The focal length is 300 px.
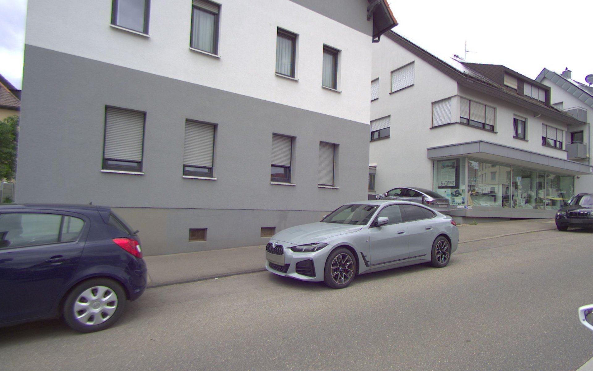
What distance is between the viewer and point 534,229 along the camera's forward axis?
41.9 feet

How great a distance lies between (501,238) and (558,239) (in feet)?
5.70

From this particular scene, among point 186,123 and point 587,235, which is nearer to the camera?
point 186,123

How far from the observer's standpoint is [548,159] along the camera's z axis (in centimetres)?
1776

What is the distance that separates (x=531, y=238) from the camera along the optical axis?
10034 millimetres

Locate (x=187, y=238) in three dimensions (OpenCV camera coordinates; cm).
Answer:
(-292, 129, 801)

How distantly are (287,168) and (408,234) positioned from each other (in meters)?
4.82

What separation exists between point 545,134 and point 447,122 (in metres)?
10.3

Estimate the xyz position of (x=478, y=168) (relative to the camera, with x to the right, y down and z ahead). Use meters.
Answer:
(9.90, -0.99, 16.78)

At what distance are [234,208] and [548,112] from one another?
22046 mm

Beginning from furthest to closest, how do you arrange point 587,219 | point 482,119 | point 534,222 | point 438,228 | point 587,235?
point 482,119
point 534,222
point 587,219
point 587,235
point 438,228

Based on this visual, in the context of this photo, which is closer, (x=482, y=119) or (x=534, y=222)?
(x=534, y=222)

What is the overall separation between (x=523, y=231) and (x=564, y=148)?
63.8ft

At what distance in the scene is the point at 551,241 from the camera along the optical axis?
31.1ft

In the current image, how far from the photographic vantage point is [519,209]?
17748 millimetres

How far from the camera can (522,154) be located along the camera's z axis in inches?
636

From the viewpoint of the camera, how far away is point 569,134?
2891cm

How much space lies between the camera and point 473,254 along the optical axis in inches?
299

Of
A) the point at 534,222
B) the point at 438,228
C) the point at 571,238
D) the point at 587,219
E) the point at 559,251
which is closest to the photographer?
the point at 438,228

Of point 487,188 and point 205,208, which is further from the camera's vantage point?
point 487,188

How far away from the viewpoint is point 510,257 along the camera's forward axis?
23.7ft

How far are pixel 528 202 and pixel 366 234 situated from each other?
1904 cm

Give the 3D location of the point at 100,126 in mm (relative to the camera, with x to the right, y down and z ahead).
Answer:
(-4611, -1377, 7085)
